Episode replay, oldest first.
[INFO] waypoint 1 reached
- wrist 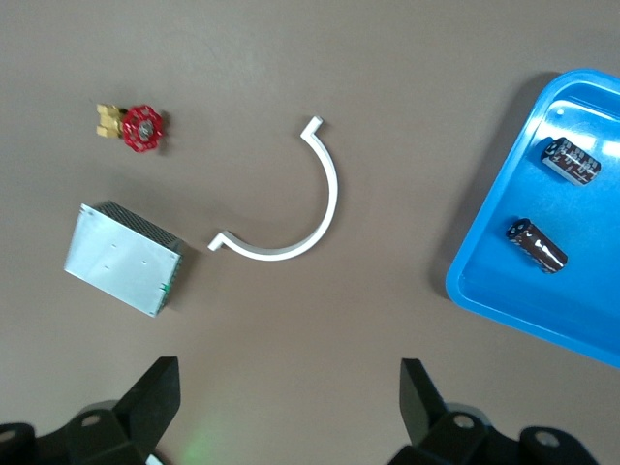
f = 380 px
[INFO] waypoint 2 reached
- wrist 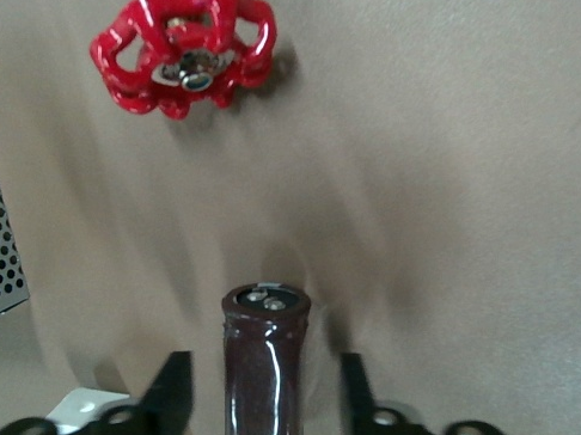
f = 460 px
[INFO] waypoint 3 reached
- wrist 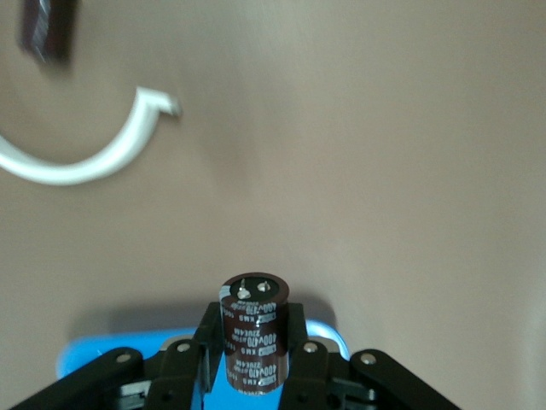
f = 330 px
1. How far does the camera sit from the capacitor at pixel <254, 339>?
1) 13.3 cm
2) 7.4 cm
1
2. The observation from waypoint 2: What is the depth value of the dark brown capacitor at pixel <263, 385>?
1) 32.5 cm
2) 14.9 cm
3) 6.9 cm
2
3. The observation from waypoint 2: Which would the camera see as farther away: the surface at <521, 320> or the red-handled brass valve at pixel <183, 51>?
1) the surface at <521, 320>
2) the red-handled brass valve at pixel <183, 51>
1
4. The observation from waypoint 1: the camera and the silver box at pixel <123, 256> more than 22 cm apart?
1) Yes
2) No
1
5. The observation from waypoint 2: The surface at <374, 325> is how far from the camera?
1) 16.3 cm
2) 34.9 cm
1
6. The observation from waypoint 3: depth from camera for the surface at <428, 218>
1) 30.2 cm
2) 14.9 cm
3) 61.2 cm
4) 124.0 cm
1
